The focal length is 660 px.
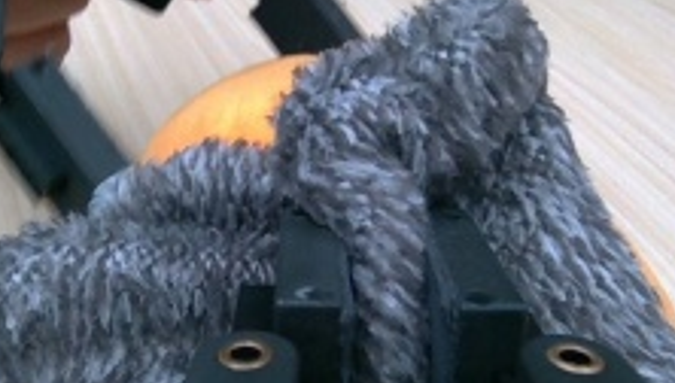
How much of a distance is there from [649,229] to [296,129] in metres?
0.249

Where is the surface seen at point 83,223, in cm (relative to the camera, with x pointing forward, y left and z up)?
(9.6, 3.8, -0.5)

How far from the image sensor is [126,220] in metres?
0.095

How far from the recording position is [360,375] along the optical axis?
7.9cm

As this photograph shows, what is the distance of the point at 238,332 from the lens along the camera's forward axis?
0.231ft

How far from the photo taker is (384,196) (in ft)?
0.279

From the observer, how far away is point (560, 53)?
39.5 centimetres

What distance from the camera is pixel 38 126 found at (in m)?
0.122

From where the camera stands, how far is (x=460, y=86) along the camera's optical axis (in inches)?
3.54

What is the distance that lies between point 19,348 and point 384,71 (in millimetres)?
61

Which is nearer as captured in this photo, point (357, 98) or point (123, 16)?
point (357, 98)

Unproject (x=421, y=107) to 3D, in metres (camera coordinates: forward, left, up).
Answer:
(0.090, -0.011, 0.011)

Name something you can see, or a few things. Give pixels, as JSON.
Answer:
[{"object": "orange ball", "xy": [229, 101]}]

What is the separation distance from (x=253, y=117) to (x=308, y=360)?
2.89 inches

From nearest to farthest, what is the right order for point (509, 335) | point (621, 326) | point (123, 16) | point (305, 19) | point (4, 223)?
point (509, 335) → point (621, 326) → point (305, 19) → point (4, 223) → point (123, 16)

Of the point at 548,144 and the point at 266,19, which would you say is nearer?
the point at 548,144

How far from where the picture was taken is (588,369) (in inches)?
2.69

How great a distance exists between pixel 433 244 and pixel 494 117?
2.1 centimetres
